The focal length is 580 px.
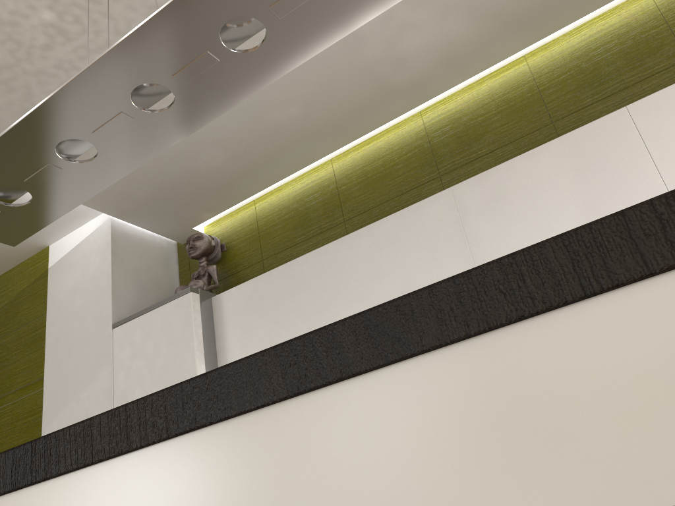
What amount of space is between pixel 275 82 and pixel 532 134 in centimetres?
110

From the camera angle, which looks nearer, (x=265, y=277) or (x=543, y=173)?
(x=543, y=173)

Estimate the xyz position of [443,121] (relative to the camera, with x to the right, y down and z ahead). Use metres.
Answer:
(0.49, -0.61, 2.73)

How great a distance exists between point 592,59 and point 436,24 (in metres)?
0.69

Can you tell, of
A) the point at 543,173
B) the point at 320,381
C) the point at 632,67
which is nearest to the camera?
the point at 320,381

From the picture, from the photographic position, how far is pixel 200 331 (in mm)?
2587

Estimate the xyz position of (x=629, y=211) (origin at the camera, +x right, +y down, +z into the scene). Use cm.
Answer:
(21, -3, 42)

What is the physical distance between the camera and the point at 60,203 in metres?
1.74

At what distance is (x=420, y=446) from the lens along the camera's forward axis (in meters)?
0.46

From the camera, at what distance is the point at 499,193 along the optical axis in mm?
2105

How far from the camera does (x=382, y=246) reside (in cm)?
231

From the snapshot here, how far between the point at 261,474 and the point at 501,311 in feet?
0.87

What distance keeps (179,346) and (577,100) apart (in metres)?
1.99

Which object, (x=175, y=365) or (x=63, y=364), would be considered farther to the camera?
(x=63, y=364)

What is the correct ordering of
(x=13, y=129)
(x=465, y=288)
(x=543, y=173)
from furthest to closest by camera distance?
(x=543, y=173) > (x=13, y=129) > (x=465, y=288)

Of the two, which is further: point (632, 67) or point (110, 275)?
point (110, 275)

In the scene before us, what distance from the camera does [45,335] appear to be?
10.3 ft

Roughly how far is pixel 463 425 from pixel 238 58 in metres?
1.13

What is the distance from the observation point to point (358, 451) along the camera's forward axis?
1.61 feet

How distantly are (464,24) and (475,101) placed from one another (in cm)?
43

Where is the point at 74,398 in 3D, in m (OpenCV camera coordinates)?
(-1.29, 0.72, 2.87)

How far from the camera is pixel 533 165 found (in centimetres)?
207

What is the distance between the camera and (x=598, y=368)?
1.35 ft
